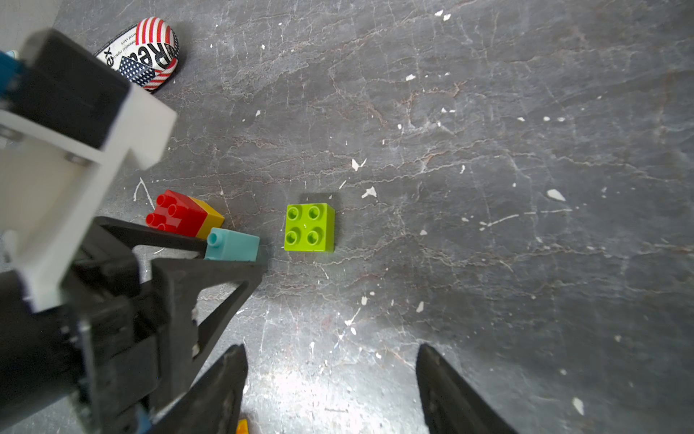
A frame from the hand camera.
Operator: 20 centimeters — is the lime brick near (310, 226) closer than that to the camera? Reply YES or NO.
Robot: YES
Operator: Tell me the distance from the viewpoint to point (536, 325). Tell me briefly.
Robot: From the viewpoint of this photo, point (536, 325) is 14 centimeters away.
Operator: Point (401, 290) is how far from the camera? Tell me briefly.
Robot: The distance from the camera to point (401, 290) is 16 centimeters.
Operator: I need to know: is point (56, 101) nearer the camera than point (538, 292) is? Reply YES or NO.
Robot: YES
